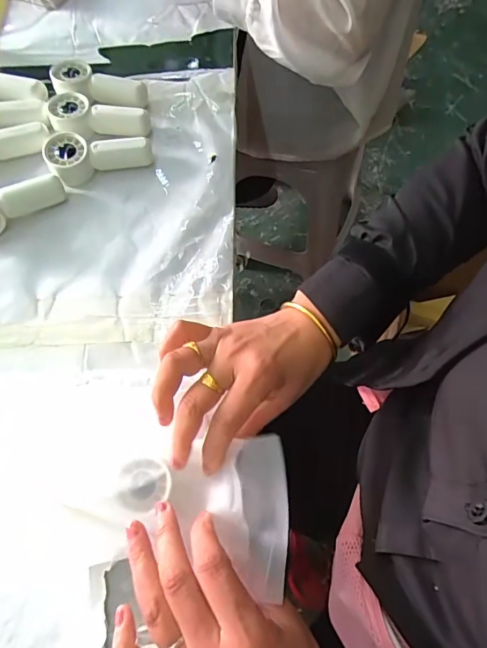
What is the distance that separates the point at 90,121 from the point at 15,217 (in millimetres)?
140

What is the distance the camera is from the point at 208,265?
1.408 ft

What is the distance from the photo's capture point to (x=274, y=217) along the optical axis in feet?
4.42

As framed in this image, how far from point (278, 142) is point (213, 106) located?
11.95 inches

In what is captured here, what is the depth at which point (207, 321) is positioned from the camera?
41.0 centimetres

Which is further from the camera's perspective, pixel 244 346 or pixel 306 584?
pixel 306 584

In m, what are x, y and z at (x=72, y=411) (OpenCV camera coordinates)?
(-0.149, 0.076, 0.374)

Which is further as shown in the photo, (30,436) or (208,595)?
(30,436)

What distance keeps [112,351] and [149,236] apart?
13.0cm

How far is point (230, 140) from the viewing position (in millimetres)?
499

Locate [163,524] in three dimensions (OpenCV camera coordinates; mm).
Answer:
(-54, 136, 291)

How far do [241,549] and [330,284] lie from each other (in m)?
0.21

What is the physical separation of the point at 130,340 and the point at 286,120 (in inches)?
21.29

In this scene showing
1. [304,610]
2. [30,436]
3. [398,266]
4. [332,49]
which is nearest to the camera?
[398,266]

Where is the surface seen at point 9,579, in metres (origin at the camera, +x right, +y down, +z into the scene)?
(-0.177, 0.194, 0.326)

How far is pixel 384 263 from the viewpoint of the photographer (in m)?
0.34

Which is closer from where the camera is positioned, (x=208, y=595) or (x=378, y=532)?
(x=208, y=595)

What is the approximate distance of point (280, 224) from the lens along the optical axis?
52.58 inches

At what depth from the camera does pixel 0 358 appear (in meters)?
0.40

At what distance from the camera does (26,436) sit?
374mm

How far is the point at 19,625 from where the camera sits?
31.3cm

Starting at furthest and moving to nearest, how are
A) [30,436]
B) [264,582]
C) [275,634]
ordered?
1. [30,436]
2. [264,582]
3. [275,634]

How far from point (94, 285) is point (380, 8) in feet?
1.52
